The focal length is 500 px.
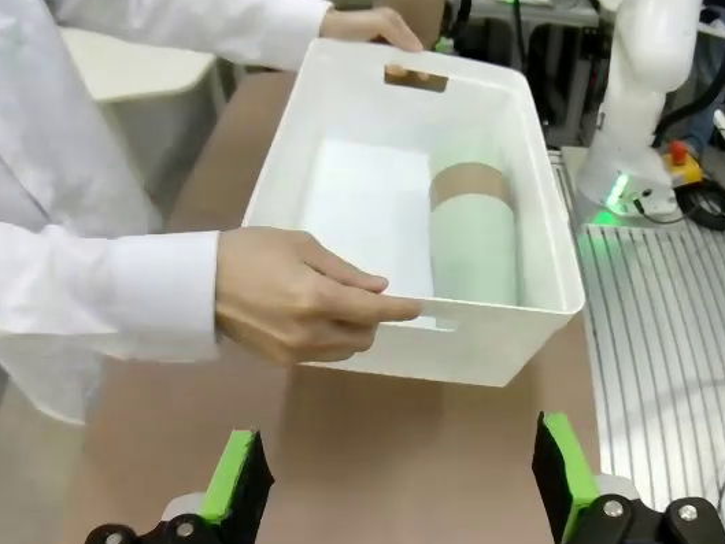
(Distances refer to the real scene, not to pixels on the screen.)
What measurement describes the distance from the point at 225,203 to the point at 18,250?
467 millimetres

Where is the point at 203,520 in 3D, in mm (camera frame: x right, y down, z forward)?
(-34, 53, 93)

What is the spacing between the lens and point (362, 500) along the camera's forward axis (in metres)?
0.47

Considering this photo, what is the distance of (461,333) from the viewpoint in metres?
0.37

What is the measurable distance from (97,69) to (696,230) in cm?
154.6

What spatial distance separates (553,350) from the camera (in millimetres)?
561

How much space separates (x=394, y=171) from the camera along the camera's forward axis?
603mm

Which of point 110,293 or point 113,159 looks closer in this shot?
point 110,293

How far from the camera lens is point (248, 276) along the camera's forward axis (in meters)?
0.29

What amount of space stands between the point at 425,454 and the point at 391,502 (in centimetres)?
6.3

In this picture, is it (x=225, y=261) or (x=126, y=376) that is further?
(x=126, y=376)

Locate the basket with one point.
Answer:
(485, 347)

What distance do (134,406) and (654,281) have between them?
0.85 m

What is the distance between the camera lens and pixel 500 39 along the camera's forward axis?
227.7 centimetres

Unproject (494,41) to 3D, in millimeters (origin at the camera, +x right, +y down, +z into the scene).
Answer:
(683, -1190, 2325)

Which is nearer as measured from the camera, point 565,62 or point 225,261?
point 225,261

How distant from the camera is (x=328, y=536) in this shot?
442 millimetres

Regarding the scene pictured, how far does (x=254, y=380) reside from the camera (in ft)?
1.83
